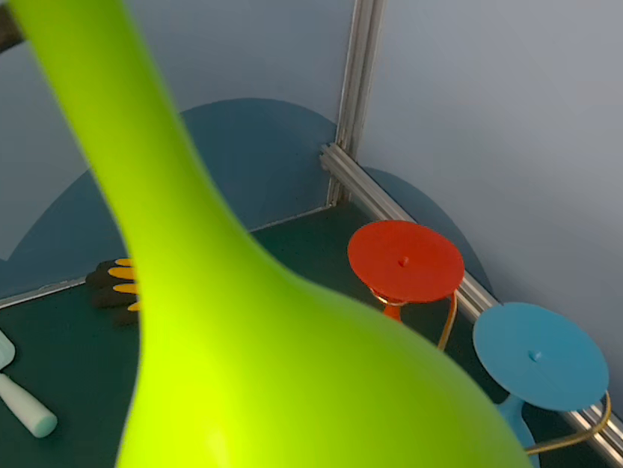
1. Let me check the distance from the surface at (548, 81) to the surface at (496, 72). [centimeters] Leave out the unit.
7.5
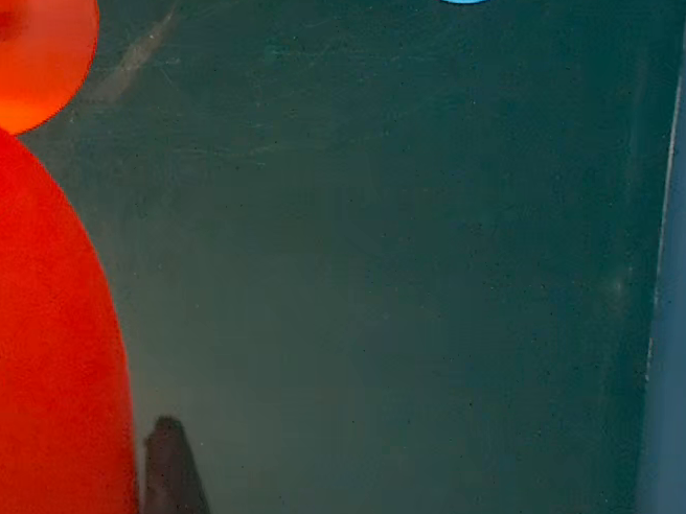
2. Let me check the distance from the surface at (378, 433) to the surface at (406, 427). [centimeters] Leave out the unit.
1.5
